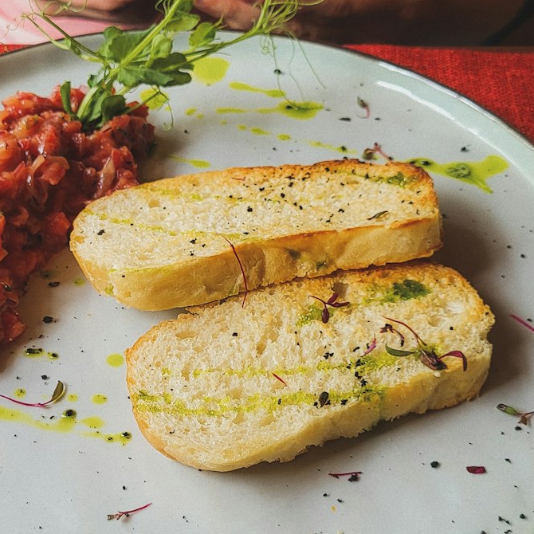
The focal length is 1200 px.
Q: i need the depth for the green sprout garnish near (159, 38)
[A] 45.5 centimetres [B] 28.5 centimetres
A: A
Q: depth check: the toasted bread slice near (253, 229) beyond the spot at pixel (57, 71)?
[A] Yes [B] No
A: B
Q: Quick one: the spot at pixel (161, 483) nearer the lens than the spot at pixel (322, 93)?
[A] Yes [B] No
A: A
